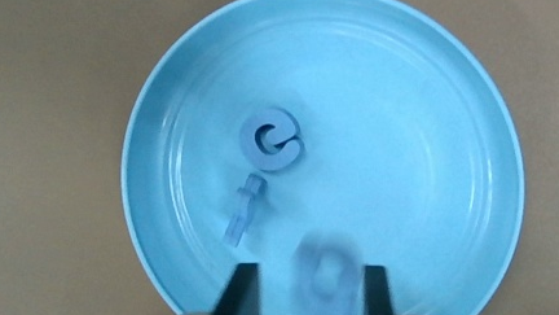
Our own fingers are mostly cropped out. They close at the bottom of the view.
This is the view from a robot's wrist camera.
1. Robot, how far up or down in your own frame do you need to shift to line up with the blue plate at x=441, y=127 in m? Roughly is fine. Digits only. Use signs: + is down.
-0.05
2. you're the gripper. is the blue letter less than 0.08 meters from your fingertips? Answer yes or no.
no
3. In which direction and by how much should the end effector translate sideways to align with the blue plate in m? Roughly is fine. Digits only. Positive means left.
-0.06
4. Is the blue plate still farther away than 0.05 meters along the line the tool tip is pointing? Answer yes or no.
yes
